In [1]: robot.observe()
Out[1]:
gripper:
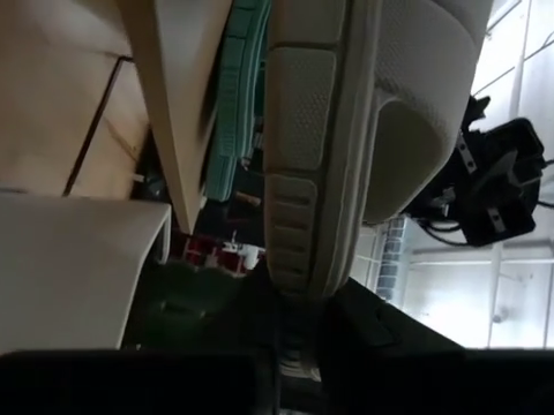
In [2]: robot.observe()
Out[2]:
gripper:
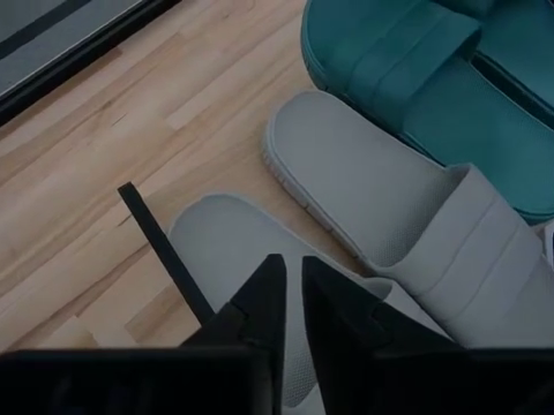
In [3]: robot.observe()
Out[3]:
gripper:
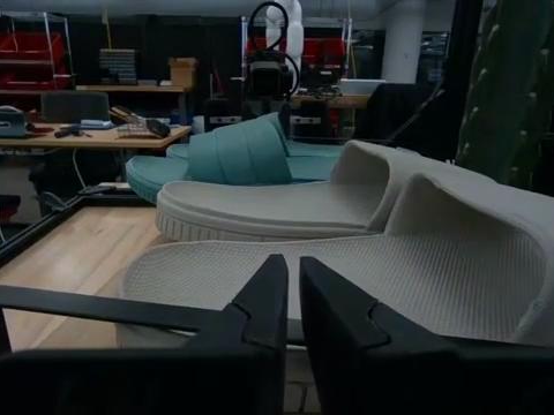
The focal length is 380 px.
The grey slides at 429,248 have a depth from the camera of 176mm.
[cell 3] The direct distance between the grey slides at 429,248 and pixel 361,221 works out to 48mm.
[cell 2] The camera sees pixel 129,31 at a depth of 503mm.
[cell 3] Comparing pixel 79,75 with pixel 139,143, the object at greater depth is pixel 79,75.
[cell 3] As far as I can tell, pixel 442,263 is 164mm from the camera.
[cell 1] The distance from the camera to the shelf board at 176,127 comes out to 197mm.
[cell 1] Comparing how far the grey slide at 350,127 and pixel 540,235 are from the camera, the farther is pixel 540,235.
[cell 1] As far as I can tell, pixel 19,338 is 211mm from the camera.
